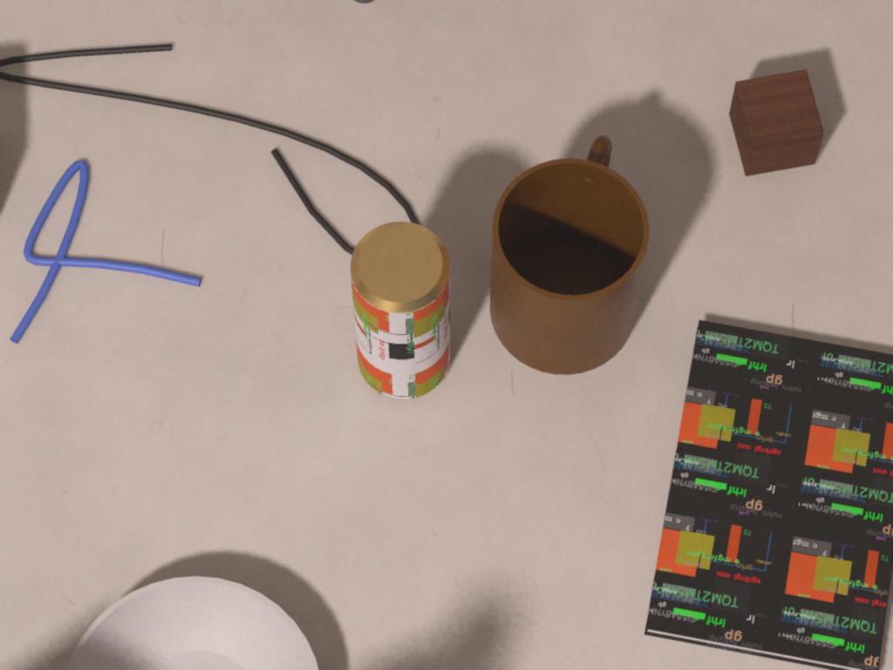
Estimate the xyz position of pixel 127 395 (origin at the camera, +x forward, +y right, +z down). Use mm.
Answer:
(1522, -182, 35)

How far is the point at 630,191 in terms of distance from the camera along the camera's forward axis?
57.21 inches

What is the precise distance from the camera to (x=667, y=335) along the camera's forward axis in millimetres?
1537

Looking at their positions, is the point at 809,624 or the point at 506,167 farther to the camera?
the point at 506,167

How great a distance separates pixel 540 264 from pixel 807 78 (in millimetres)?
190

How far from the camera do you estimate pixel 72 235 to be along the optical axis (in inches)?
61.31

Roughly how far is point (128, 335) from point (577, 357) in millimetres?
260

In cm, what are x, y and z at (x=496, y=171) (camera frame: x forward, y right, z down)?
(157.8, 3.0, -9.7)

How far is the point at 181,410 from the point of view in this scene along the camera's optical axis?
1519mm

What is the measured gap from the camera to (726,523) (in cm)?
148.0

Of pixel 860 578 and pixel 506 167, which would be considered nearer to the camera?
pixel 860 578

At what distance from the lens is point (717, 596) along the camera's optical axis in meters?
1.464

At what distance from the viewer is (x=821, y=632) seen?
145.6 cm

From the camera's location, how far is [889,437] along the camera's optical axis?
1.500 metres

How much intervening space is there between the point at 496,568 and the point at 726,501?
0.134m

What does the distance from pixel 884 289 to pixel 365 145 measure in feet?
1.041

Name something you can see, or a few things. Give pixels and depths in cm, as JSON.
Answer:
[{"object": "block", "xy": [775, 122], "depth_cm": 154.2}]
